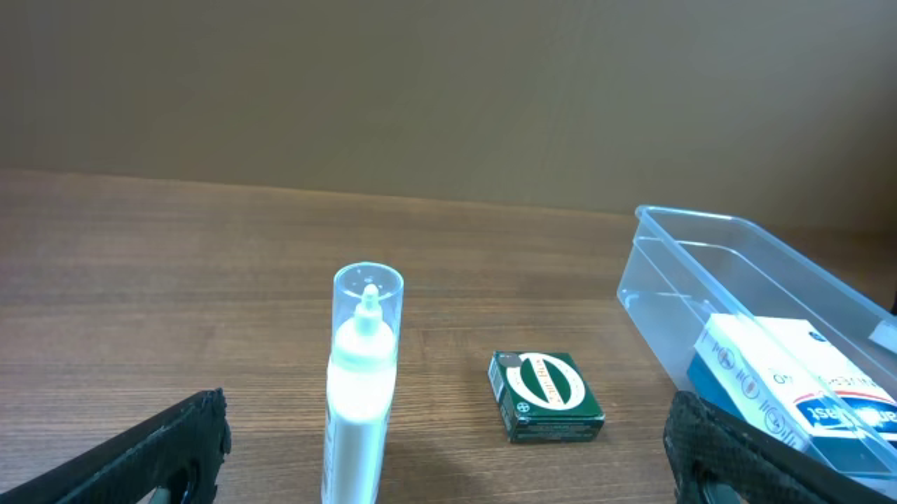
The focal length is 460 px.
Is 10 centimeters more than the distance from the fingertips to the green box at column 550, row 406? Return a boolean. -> false
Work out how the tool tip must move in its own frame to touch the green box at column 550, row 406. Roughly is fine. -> right: 7 centimeters, down: 15 centimeters, forward: 16 centimeters
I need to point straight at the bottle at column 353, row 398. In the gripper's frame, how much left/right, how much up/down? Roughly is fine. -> left: 4 centimeters, down: 6 centimeters
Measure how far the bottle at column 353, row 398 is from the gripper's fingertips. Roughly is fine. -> approximately 10 centimeters
